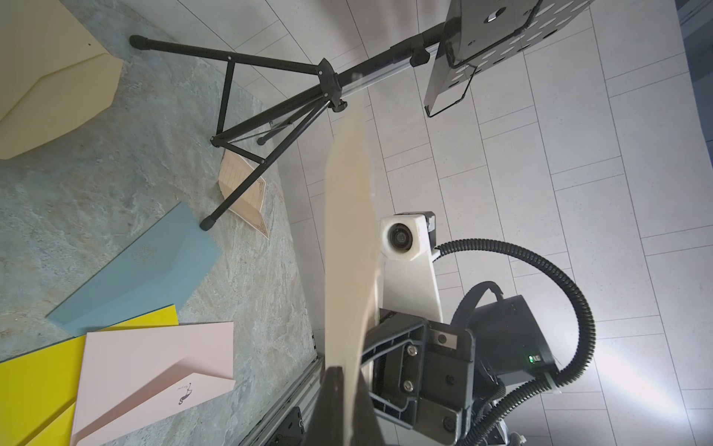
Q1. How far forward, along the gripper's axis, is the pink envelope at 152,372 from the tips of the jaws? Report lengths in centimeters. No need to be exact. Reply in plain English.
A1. The approach-axis offset between the TCP and the pink envelope at 152,372 is 16 cm.

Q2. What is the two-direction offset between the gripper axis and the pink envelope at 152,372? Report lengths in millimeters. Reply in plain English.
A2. Aligning the claw with the pink envelope at 152,372 in the tool frame takes 257 mm to the left and 214 mm down.

